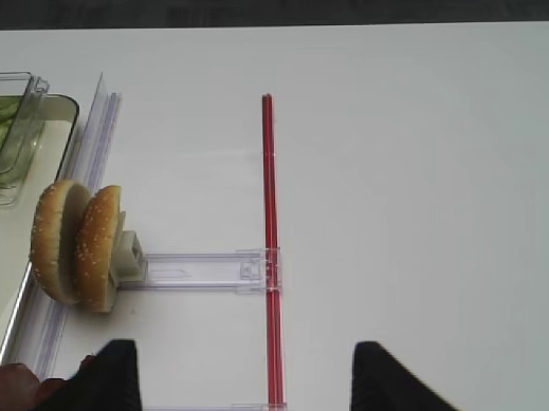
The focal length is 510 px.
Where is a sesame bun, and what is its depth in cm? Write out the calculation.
Pixel: (63, 201)
Edge pixels: (51, 296), (64, 180)
Size in the image = sqrt((64 - 51)^2 + (296 - 180)^2) = 117 px
Actual size ≈ 7.9 cm
Depth = focal length * actual size / size in the image = 510 * 7.9 / 117 = 34.4 cm
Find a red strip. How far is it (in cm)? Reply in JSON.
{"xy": [275, 354], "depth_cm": 37.1}
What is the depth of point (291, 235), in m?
0.438
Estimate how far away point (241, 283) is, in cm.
40.8
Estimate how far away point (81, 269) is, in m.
0.342
